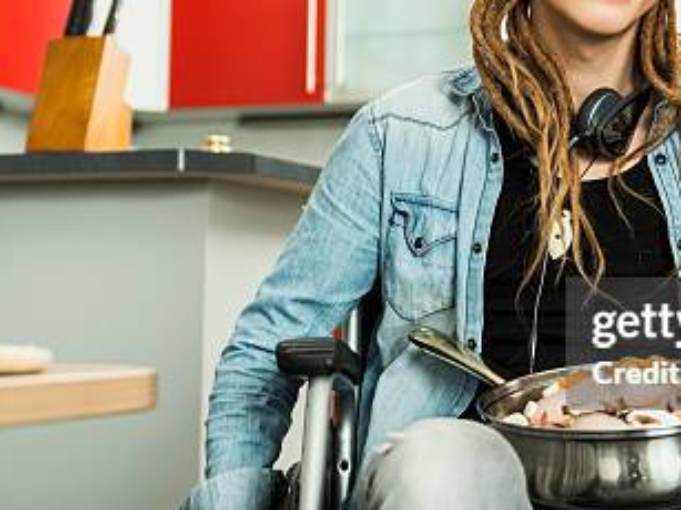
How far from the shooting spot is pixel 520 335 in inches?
54.2

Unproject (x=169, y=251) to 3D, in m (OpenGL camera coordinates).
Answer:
(-0.29, 0.01, -2.51)

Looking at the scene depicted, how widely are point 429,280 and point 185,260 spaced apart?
116 cm

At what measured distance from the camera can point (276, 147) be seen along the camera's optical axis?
4.99 m

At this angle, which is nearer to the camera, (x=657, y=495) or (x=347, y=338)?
(x=657, y=495)

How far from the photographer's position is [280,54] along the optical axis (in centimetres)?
473

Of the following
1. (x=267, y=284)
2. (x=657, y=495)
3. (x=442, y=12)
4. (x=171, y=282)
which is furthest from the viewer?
(x=442, y=12)

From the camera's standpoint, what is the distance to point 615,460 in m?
1.12

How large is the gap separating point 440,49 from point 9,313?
7.20 ft

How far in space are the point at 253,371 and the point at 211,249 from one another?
1.14m

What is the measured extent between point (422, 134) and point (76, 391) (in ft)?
2.66

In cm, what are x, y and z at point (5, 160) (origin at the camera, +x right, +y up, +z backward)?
(-57, 16, -250)

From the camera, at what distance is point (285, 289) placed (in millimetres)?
1391

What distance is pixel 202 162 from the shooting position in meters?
2.37

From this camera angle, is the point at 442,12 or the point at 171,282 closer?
the point at 171,282

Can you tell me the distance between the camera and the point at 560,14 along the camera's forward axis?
147 cm

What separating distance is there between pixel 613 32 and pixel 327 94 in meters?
3.26

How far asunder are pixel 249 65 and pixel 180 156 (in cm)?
246

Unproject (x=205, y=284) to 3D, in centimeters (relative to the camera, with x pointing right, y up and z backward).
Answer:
(-23, -5, -248)

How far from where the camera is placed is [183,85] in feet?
16.0

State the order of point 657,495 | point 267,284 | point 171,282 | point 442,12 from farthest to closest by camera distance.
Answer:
point 442,12 → point 171,282 → point 267,284 → point 657,495

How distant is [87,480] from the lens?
8.46 ft

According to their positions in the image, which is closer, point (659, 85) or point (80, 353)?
point (659, 85)
